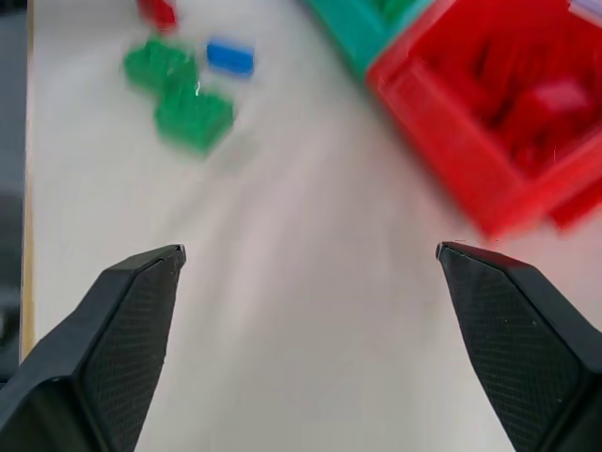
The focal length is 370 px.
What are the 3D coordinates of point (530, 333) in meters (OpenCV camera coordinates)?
(0.042, 0.020, 0.066)

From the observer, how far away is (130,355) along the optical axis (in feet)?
0.223

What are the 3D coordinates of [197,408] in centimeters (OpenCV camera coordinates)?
(-3.4, 6.5, 12.9)

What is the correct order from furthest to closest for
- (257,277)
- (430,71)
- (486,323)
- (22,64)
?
1. (22,64)
2. (430,71)
3. (257,277)
4. (486,323)

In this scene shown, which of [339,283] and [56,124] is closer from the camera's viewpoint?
[339,283]

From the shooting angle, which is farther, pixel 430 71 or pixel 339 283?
pixel 430 71

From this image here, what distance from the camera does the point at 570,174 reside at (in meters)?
0.136

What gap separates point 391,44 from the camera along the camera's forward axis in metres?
0.202

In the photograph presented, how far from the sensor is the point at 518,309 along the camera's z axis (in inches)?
2.72

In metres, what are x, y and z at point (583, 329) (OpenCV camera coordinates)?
(0.048, 0.017, 0.061)

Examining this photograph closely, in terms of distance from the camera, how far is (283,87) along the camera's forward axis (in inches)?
9.65

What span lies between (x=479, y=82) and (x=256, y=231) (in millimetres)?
154

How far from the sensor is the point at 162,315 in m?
0.085

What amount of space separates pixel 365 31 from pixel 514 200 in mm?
134

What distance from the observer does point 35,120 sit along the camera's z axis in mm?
210

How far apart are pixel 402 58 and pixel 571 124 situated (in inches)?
3.51

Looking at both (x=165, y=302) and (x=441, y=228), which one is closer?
(x=165, y=302)

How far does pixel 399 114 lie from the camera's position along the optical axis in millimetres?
198

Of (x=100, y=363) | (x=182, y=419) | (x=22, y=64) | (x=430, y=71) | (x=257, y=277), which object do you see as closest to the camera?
(x=100, y=363)

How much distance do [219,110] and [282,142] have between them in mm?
39

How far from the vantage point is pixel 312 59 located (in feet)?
0.869

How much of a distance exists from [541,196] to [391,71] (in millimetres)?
102

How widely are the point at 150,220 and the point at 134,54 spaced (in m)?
0.114
